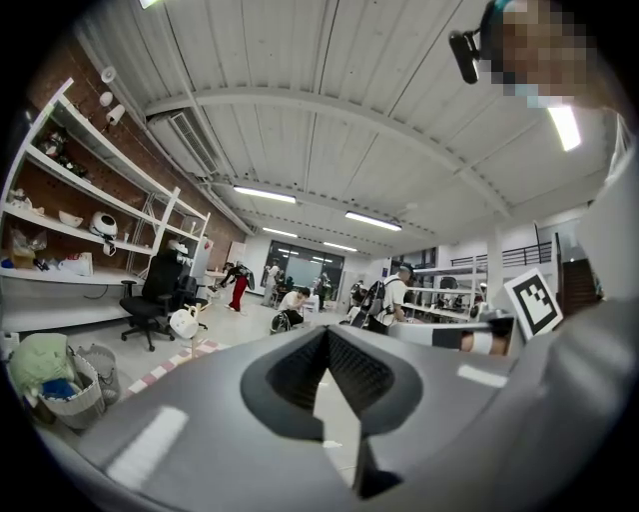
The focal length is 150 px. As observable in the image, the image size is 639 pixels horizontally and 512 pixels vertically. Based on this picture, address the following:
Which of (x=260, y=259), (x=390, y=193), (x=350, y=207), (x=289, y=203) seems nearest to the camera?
(x=390, y=193)

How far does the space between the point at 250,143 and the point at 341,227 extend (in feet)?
10.501

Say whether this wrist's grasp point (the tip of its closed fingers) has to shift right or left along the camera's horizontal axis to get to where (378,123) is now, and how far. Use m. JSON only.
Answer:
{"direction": "right", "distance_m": 0.519}

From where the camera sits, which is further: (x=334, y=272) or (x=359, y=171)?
(x=334, y=272)

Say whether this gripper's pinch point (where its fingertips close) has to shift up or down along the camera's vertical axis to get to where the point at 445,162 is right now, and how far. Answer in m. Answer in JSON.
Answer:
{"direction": "up", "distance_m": 1.053}

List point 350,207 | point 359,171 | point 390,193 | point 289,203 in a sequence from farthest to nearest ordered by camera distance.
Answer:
point 289,203 → point 350,207 → point 390,193 → point 359,171

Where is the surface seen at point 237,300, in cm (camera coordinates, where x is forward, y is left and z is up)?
(331.9, 208.0, -113.3)

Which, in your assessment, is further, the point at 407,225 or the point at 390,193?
the point at 407,225

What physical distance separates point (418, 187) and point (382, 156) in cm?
84.3

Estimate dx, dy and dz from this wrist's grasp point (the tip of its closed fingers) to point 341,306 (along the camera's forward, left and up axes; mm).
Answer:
(5133, -709, -1834)

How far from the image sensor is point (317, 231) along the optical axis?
504.7 cm

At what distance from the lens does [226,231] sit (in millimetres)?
4402

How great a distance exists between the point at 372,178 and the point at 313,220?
96.34 inches

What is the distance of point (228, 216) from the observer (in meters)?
4.188

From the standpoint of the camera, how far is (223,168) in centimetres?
244.0

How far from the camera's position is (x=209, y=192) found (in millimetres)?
2690

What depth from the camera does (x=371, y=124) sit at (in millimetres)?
1119

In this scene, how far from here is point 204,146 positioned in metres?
1.594

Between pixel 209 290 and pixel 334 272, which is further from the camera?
pixel 334 272

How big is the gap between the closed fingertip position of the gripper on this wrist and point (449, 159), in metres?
2.048

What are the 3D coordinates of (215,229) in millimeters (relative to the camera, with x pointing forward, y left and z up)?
(3764, 3067, 712)

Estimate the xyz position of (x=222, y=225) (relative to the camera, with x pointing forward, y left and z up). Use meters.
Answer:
(4.090, 3.068, 0.885)

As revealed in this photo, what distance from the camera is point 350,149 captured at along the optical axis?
1704mm

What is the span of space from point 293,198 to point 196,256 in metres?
2.156

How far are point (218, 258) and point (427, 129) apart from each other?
5.568 meters

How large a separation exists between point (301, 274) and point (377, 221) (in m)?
3.371

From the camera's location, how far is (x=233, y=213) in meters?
3.834
